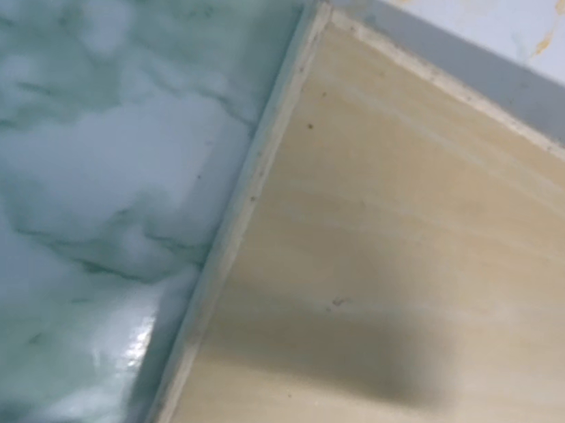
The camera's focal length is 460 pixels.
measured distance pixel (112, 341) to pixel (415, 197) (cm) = 7
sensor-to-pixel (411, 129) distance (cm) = 10
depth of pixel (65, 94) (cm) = 7
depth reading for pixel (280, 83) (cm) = 9
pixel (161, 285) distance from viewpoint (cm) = 9
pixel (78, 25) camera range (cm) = 7
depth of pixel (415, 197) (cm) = 11
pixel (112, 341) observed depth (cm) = 9
